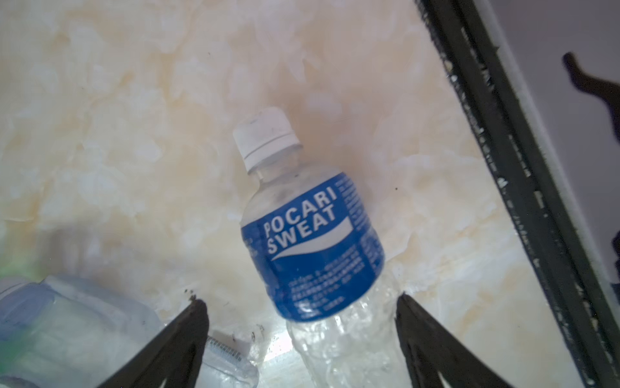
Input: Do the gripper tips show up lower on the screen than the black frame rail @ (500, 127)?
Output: Yes.
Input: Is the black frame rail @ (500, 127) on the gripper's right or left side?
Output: It's right for the black frame rail @ (500, 127).
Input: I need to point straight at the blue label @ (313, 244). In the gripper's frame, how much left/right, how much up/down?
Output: It's 6 mm right and 24 mm up.
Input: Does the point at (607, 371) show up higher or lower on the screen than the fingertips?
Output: The point at (607, 371) is lower in the image.
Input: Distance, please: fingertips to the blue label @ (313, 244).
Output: About 27 mm.
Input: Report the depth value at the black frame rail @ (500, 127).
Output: Roughly 158 mm from the viewpoint.
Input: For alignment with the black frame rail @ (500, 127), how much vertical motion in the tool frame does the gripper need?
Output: That's 51 mm up, gripper frame.
